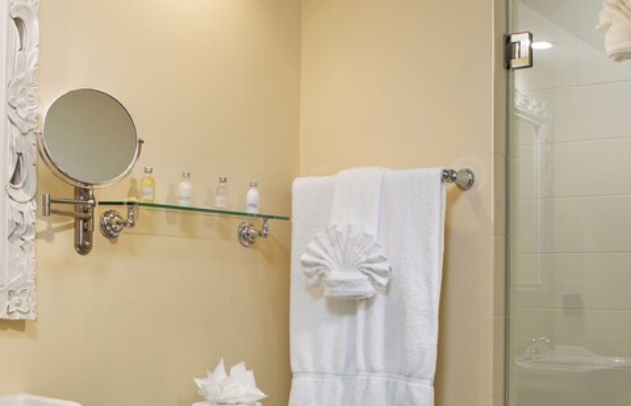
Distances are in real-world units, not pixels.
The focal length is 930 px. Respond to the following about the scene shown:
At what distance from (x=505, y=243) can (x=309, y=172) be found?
631 millimetres

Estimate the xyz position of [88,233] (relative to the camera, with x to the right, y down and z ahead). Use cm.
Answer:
(-49, 7, 210)

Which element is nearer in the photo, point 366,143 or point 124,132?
point 124,132

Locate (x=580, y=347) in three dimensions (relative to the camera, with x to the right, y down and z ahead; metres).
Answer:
(0.64, 0.35, 2.19)

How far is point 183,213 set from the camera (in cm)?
235

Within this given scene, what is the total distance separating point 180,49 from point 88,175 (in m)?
0.46

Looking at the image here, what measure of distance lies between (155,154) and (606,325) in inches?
45.3

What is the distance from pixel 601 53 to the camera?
2.19 m

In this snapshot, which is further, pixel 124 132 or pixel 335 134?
pixel 335 134

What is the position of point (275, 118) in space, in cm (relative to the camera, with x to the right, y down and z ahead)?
(-11, -23, 262)

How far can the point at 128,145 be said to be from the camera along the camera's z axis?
2.14m

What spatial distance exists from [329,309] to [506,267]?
0.47 m

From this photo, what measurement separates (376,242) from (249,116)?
0.50m

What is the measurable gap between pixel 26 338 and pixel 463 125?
1.13m

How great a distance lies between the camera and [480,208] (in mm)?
2298

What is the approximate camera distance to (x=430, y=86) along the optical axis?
2.42 metres

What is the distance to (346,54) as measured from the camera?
8.59 ft

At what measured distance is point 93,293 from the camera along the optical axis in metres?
2.13

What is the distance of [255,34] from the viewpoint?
8.48 feet

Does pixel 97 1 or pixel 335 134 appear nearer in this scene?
pixel 97 1

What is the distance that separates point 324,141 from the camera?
8.67 ft
